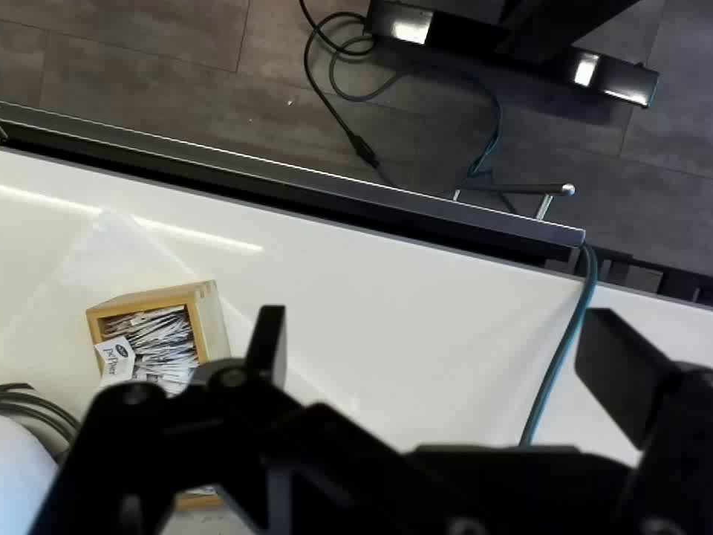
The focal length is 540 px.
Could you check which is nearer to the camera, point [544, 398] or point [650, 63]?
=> Point [544, 398].
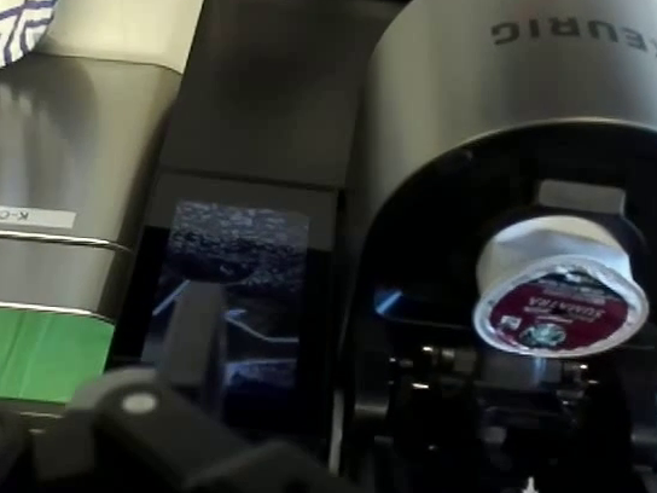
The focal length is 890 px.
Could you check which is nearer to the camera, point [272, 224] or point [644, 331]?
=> Point [644, 331].
